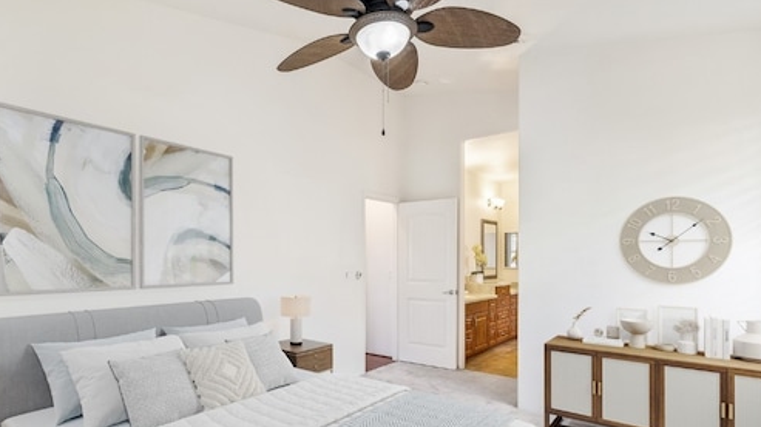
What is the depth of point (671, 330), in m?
3.24
